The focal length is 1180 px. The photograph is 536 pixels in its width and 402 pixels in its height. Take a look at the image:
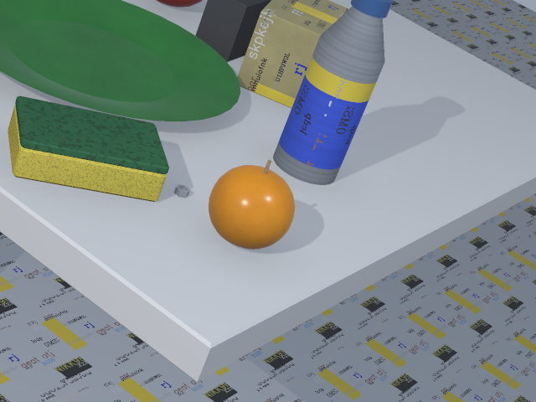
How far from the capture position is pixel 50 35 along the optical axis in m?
1.02

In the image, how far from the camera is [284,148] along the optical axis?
94.8cm

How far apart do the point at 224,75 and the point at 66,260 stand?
1.093 ft

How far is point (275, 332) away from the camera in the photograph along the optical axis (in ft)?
2.57

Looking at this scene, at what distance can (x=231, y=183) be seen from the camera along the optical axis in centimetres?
79.5

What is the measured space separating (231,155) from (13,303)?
4.188 ft

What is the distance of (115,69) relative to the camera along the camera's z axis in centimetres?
100.1

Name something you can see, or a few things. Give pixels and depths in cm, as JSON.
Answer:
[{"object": "bottle", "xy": [333, 94], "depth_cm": 91.2}, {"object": "plate", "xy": [114, 59], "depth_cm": 101.8}]

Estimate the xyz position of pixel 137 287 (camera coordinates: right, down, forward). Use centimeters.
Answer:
(-8.1, 5.4, 73.2)

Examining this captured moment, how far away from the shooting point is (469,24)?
4815mm

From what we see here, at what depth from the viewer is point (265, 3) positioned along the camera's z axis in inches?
44.35

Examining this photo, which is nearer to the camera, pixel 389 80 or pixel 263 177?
pixel 263 177

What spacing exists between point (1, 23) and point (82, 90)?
4.43 inches

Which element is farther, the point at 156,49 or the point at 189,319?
the point at 156,49

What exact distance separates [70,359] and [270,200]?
1.33 m

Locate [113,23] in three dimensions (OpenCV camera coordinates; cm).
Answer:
(-14.1, -16.3, 107.9)

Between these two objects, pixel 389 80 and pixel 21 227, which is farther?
pixel 389 80

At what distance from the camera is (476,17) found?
16.268 feet
